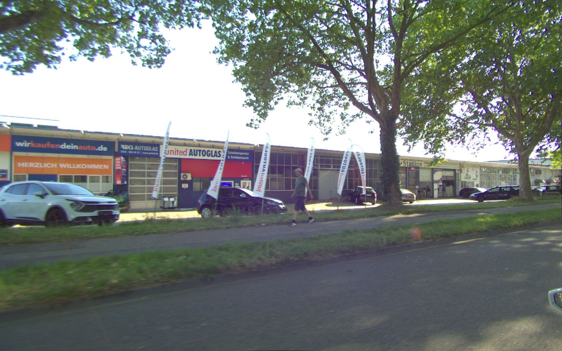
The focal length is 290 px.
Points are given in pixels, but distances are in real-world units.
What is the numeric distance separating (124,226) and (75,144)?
1570 cm

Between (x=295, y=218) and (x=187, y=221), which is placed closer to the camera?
(x=187, y=221)

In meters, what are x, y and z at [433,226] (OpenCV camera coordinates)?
(4.38, 1.37, 8.38)

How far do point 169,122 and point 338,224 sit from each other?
6.56 m

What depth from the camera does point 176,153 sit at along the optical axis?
74.2 feet

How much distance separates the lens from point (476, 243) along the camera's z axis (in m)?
7.30

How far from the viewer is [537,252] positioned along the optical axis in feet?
20.1

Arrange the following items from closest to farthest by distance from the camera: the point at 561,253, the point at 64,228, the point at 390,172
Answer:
the point at 561,253
the point at 64,228
the point at 390,172

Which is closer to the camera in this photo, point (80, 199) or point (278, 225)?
point (278, 225)

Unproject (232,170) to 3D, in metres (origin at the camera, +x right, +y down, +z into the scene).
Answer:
(-4.40, -0.58, 25.19)

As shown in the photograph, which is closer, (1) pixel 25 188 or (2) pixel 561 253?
(2) pixel 561 253

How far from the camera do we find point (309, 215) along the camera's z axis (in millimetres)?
9914

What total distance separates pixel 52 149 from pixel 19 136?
5.78ft

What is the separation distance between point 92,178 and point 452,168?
148 feet

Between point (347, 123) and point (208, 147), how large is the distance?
1153 cm

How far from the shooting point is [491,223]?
966 cm

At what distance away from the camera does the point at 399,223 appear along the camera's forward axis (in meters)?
8.71

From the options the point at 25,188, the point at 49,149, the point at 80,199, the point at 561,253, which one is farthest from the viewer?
the point at 49,149

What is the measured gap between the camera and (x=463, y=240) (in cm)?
762

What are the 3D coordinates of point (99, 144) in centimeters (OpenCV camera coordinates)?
(-1278, -218, 2002)

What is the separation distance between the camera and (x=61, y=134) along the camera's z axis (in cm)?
1895

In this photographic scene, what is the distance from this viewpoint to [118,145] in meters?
20.6

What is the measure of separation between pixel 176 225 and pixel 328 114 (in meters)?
13.5
